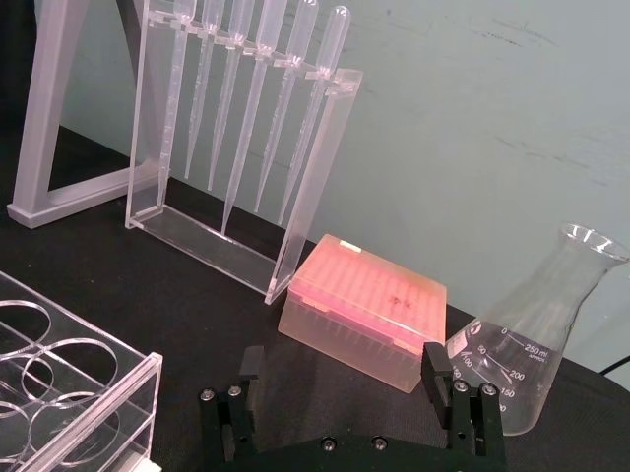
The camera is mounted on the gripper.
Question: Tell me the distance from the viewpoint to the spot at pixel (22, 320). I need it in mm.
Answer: 238 millimeters.

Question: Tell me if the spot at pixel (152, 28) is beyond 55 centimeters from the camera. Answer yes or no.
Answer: No.

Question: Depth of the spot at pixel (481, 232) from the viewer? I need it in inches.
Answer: 26.1 inches.

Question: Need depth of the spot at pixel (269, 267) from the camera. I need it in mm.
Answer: 359 millimeters.

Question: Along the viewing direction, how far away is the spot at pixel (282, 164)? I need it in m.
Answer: 0.714 meters.

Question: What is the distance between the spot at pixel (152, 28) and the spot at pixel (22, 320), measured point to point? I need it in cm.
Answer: 21.3 centimeters.

